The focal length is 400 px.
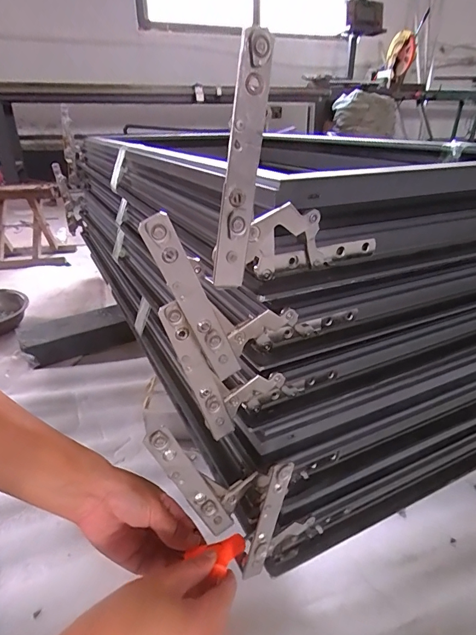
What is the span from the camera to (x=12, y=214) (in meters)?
2.251

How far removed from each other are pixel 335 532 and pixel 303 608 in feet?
0.262

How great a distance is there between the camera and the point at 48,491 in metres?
0.350

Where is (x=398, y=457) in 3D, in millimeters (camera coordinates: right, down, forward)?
(182, 159, 453)

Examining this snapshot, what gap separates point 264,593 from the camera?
0.409 meters

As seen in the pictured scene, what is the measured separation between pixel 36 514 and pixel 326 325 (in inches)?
17.69

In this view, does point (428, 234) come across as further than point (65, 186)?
No

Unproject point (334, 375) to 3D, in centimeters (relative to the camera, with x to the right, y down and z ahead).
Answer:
(10.3, 6.2, 42.7)

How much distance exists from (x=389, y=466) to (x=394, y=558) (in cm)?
12.1

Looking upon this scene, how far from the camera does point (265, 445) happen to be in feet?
1.206

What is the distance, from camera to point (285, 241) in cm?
28.6

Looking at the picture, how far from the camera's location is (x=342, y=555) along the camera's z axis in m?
0.470

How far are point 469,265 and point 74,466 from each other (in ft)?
1.475

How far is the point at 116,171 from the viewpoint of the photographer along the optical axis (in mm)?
691

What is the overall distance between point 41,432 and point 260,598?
27.2 centimetres

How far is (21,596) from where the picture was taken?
0.431 meters

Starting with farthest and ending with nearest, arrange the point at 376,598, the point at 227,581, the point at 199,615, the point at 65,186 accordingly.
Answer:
the point at 65,186 > the point at 376,598 > the point at 227,581 > the point at 199,615

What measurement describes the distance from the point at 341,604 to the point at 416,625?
0.247ft

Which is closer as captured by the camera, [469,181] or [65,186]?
[469,181]

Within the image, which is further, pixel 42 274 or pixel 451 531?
pixel 42 274

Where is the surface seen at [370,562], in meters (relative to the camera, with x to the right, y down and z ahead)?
(0.154, 0.285, 0.466)

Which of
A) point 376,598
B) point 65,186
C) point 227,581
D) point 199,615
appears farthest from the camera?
point 65,186

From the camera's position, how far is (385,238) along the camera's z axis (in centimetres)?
33.6
